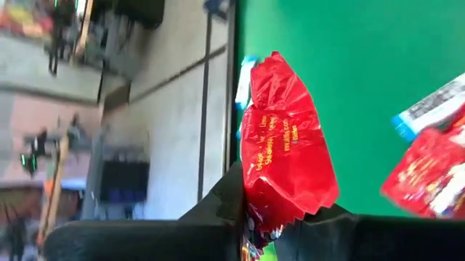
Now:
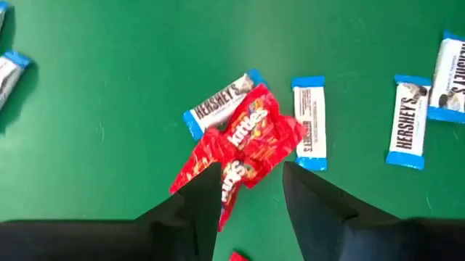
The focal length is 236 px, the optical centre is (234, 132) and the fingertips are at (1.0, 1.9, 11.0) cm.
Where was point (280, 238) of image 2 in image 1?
out of view
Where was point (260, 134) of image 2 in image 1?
out of view
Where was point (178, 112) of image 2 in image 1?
[386, 116]
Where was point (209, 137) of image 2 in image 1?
[425, 138]
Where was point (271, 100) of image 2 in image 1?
out of view
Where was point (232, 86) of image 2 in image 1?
[451, 84]
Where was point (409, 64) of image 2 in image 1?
out of view
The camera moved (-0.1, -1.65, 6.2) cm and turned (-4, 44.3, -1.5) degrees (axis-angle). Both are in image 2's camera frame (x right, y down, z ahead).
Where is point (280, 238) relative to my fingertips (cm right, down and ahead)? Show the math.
In image 1: out of view, so can't triangulate
Depth by eye ≈ 23.4 cm
Right of the camera = (x - centre x) * depth / focal length = (280 - 234) * 23.4 / 236 = 4.6 cm
Down from the camera = (y - centre y) * depth / focal length = (238 - 132) * 23.4 / 236 = 10.5 cm
Offset = (right, down, depth) - fingertips = (4.6, 10.5, 23.4) - (1.0, 1.9, 11.0) = (3.6, 8.6, 12.4) cm
Between the fingers? no
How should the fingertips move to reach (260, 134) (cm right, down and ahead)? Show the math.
In image 1: out of view, so can't triangulate
Depth by eye ≈ 23.4 cm
Right of the camera = (x - centre x) * depth / focal length = (260 - 234) * 23.4 / 236 = 2.6 cm
Down from the camera = (y - centre y) * depth / focal length = (134 - 132) * 23.4 / 236 = 0.2 cm
Offset = (right, down, depth) - fingertips = (2.6, 0.2, 23.4) - (1.0, 1.9, 11.0) = (1.6, -1.7, 12.4) cm
Between the fingers? no
